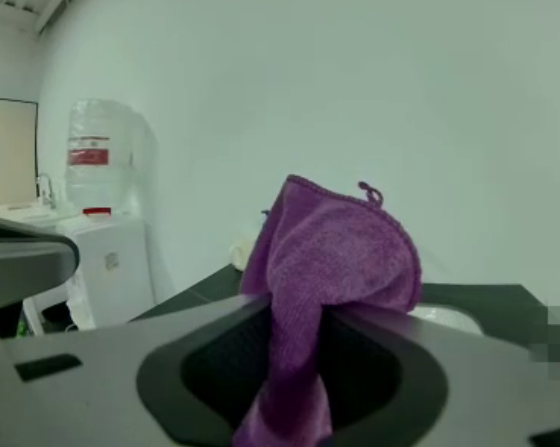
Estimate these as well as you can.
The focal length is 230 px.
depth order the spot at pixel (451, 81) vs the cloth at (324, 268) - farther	The spot at pixel (451, 81)
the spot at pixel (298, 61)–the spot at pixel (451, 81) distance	40 cm
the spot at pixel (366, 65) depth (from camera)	46 cm
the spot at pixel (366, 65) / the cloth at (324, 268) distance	58 cm
